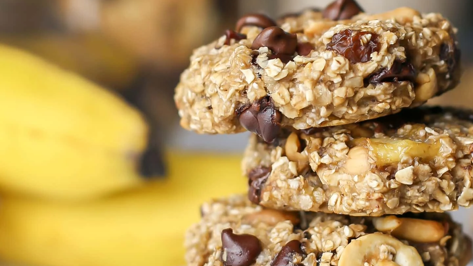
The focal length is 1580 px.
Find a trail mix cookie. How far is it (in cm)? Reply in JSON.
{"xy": [316, 69], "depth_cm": 37.4}
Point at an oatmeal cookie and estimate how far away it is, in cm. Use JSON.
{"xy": [320, 263], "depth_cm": 39.0}
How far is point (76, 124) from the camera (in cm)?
48.9
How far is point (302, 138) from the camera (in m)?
0.396
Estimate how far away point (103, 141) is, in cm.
48.8
